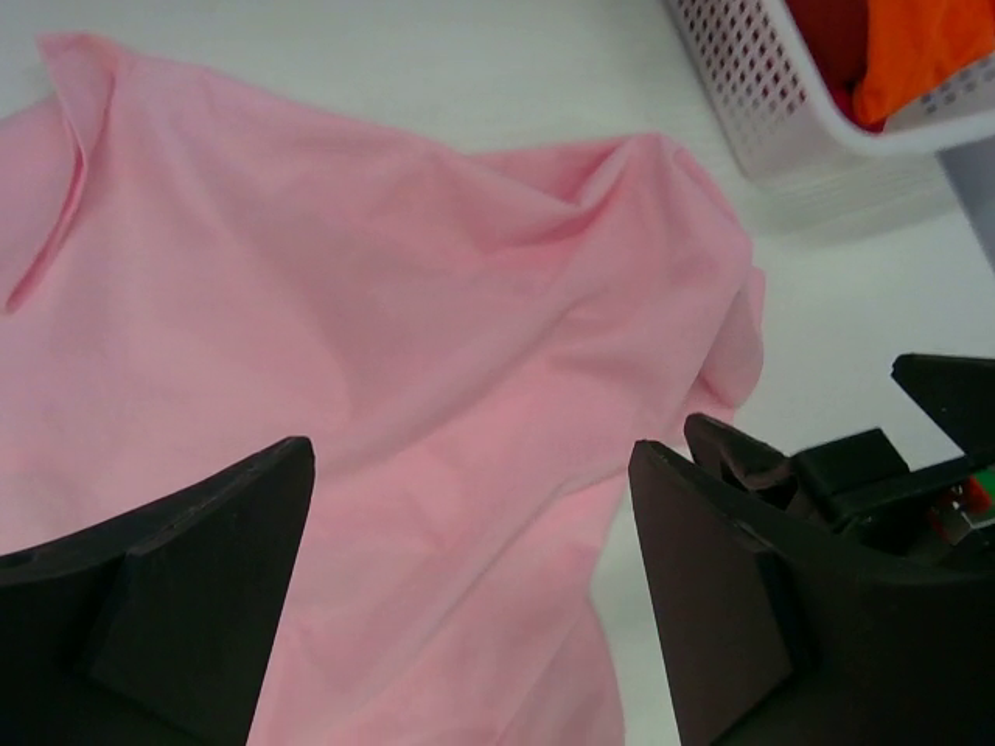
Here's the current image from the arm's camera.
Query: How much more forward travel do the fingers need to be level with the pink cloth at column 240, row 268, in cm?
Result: 17 cm.
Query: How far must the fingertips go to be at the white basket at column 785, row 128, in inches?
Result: 14 in.
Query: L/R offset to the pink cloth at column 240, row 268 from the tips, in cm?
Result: 13 cm to the left.
